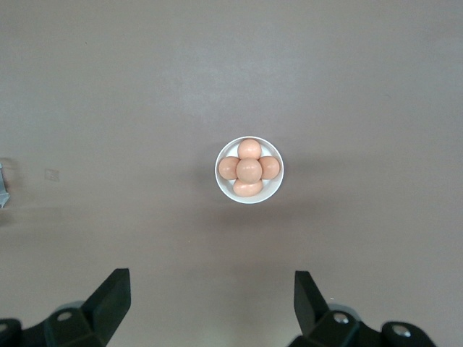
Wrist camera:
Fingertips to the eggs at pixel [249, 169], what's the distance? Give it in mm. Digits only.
322
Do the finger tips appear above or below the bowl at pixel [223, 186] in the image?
below
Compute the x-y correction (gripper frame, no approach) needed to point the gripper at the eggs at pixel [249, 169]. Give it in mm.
right by 41; up by 32
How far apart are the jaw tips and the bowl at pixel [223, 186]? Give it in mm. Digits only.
345
